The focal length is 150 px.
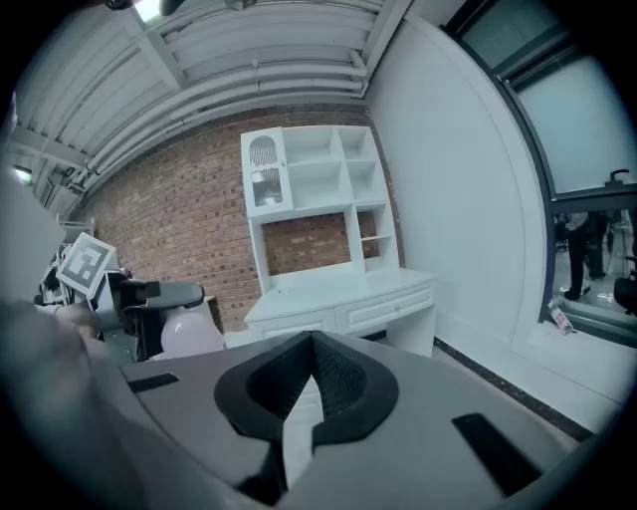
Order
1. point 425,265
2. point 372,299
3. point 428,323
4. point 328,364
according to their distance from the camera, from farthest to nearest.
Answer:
point 425,265 → point 428,323 → point 372,299 → point 328,364

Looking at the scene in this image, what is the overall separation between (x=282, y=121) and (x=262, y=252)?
1.297m

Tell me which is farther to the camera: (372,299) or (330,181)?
(330,181)

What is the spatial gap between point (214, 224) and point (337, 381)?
1.447 metres

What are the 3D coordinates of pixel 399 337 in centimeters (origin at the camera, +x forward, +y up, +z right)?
(102.2, -64.6, 64.9)

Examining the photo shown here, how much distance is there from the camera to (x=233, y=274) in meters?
1.189

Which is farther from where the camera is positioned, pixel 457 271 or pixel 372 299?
pixel 457 271

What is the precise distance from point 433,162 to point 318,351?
127.2 cm

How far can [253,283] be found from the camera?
1.213 m

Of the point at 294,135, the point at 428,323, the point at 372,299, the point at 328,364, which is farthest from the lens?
the point at 294,135

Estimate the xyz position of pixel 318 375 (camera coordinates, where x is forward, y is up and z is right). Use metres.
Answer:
(0.091, -0.085, 0.000)

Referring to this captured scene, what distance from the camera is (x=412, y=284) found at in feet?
2.233

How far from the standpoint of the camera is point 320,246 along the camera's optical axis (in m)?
1.280

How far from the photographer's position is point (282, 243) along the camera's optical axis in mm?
1237

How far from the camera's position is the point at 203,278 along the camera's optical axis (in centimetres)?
115.4

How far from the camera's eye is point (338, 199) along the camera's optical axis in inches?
46.74

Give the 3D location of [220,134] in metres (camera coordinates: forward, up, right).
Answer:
(1.090, 1.191, -0.958)

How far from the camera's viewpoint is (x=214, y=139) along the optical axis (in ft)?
3.564

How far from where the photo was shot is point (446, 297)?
88.8cm

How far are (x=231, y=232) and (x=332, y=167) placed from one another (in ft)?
3.197

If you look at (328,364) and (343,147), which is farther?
(343,147)

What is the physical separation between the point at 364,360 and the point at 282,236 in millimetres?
1232
